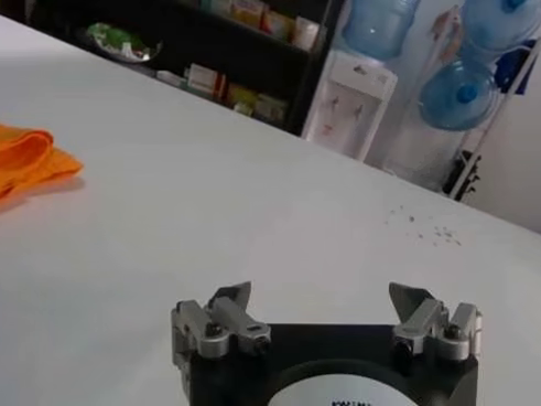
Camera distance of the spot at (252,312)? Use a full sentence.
The distance from the camera to the spot at (252,312) is 11.0 inches.
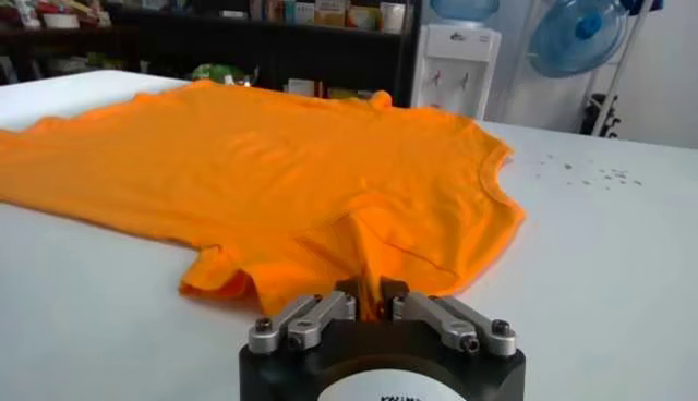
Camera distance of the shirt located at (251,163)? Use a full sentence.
The distance from the camera to the shirt located at (251,163) is 14.2 inches.
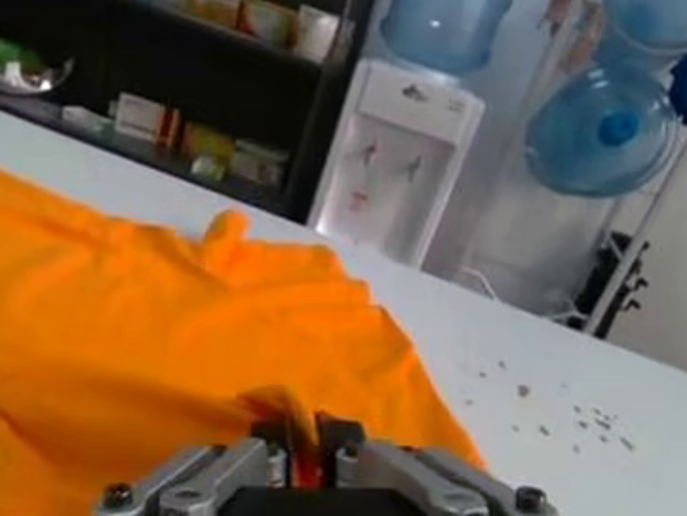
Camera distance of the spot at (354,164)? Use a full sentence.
The distance from the camera to the spot at (354,164) is 59.3 inches.
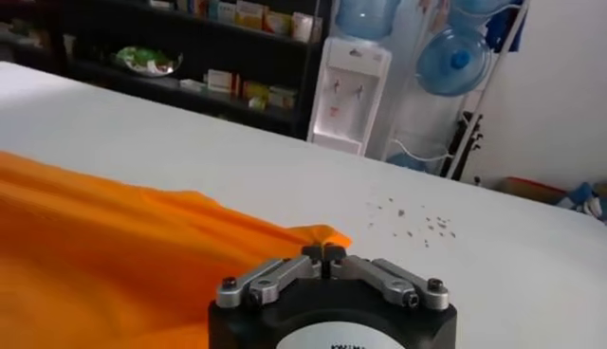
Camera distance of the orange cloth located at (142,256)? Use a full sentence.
The distance from the camera to the orange cloth located at (142,256) is 10.4 inches.
